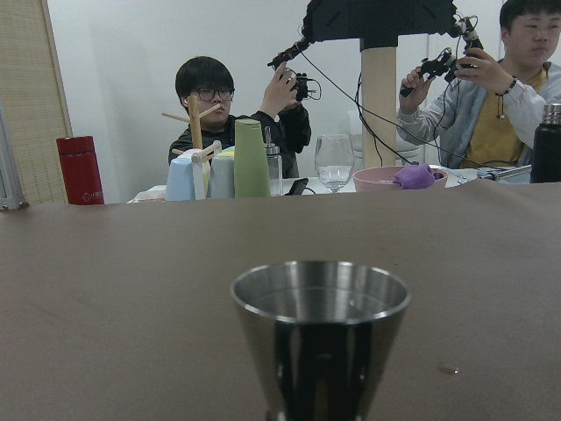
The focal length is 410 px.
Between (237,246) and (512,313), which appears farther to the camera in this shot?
(237,246)

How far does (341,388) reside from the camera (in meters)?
0.168

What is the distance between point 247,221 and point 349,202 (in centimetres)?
17.3

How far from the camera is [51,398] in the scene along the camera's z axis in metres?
0.252

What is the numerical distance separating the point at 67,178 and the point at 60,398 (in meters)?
0.599

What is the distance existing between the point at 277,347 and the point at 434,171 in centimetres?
81.6

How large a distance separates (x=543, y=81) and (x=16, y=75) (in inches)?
76.13

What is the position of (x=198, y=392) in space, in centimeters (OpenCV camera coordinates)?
(-5.0, 11.0, 24.9)

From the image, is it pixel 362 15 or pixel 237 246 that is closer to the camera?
pixel 237 246

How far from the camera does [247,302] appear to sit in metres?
0.214

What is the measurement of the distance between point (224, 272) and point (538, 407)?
0.935 feet

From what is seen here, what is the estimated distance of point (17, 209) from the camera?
726 millimetres

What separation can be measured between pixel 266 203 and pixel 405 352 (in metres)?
0.437

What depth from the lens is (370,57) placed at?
1219 mm

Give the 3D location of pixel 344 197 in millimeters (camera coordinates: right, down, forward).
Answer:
(105, -25, 682)

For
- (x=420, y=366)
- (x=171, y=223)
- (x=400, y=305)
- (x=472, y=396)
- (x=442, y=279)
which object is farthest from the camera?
(x=171, y=223)

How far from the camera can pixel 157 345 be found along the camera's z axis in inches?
11.85

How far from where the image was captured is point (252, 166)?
76.8 cm

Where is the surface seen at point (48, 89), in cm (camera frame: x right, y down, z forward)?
(-95.6, -50.6, 167.4)

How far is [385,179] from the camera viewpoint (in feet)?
3.109

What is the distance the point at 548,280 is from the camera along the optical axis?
35.9cm

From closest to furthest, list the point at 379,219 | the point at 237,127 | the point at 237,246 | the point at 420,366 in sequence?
the point at 420,366, the point at 237,246, the point at 379,219, the point at 237,127

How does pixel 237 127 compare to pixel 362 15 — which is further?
pixel 362 15
